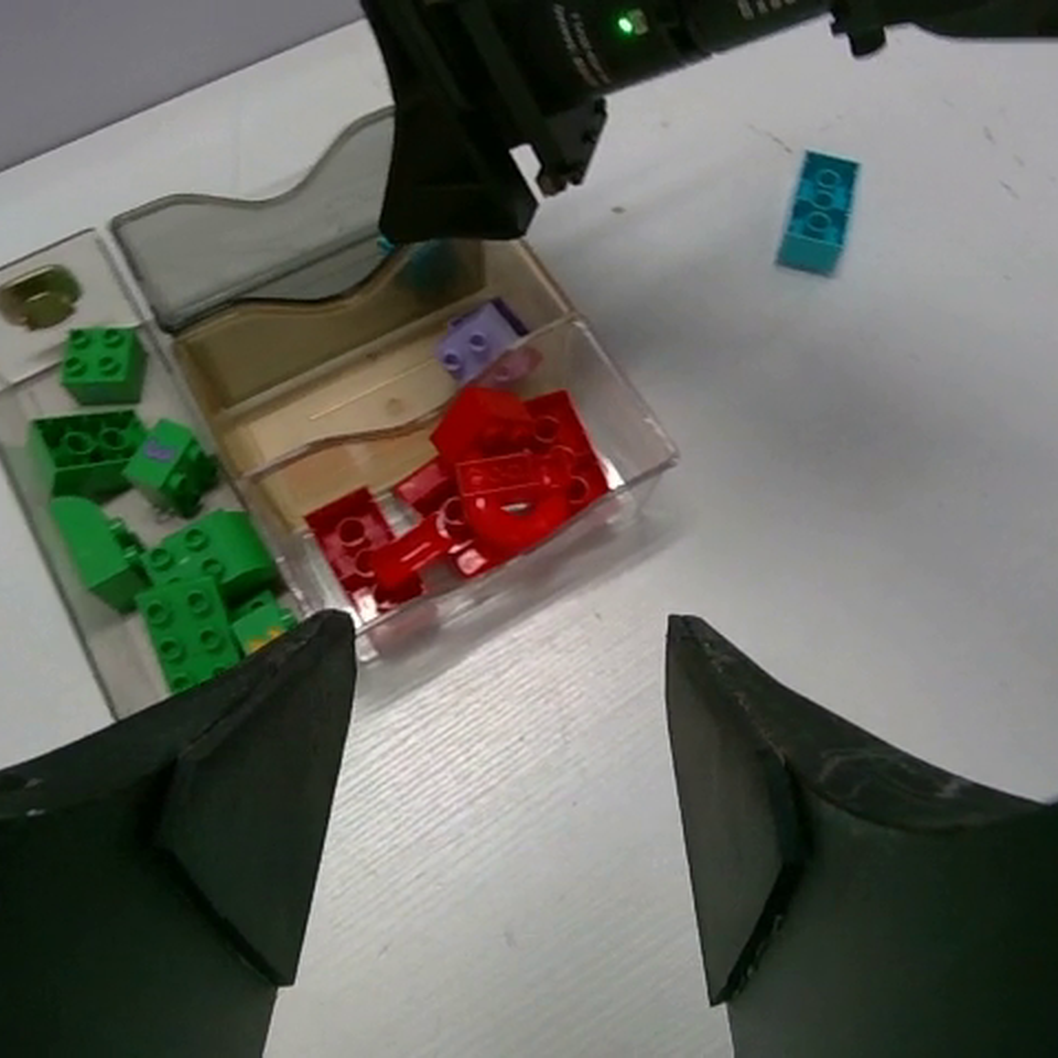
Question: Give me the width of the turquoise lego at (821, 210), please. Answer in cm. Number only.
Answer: 3.2

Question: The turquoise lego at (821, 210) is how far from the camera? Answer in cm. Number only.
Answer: 45.8

